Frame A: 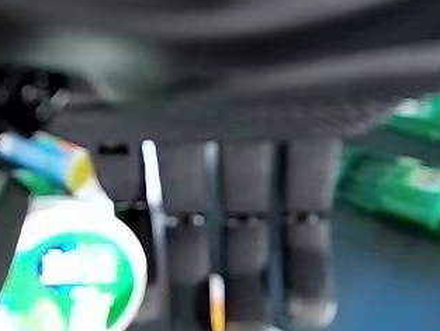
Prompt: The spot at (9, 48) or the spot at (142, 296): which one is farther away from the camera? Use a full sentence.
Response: Out of the spot at (9, 48) and the spot at (142, 296), the one further from the camera is the spot at (142, 296).

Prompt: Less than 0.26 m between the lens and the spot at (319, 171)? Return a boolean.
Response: True

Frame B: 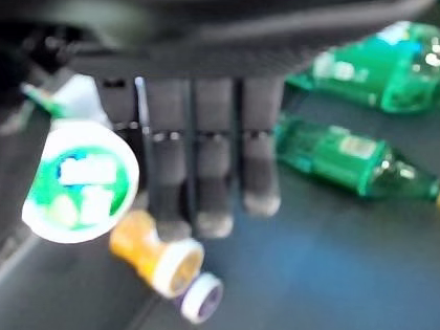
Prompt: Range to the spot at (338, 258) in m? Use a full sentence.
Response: Along the camera's viewing axis, the spot at (338, 258) is 0.421 m out.

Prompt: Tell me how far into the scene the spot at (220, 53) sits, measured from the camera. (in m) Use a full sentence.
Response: The z-distance from the camera to the spot at (220, 53) is 0.062 m.

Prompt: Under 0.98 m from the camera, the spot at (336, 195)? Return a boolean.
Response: True

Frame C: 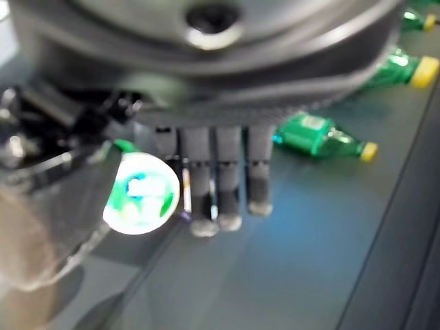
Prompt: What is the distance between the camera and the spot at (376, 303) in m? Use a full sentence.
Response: The distance between the lens and the spot at (376, 303) is 0.300 m.

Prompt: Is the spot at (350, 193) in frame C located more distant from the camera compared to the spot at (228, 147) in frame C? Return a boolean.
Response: True

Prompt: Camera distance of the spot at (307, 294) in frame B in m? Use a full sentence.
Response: From where the picture was taken, the spot at (307, 294) in frame B is about 0.404 m away.

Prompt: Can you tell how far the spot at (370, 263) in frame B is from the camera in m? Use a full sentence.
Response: In camera coordinates, the spot at (370, 263) in frame B has a depth of 0.415 m.

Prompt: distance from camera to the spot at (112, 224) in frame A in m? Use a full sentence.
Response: Relative to the camera, the spot at (112, 224) in frame A sits at a depth of 0.118 m.

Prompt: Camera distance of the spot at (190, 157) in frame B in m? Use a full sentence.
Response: The spot at (190, 157) in frame B lies at roughly 0.127 m from the camera.

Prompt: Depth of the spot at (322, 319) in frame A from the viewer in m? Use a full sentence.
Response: In camera coordinates, the spot at (322, 319) in frame A has a depth of 0.128 m.

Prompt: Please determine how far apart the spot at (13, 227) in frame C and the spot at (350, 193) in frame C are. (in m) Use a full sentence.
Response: The real-world distance between the spot at (13, 227) in frame C and the spot at (350, 193) in frame C is approximately 0.465 m.

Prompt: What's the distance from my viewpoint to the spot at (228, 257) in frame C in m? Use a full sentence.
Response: The range from the camera to the spot at (228, 257) in frame C is 0.363 m.

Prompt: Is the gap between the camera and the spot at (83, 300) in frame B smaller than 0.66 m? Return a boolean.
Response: True

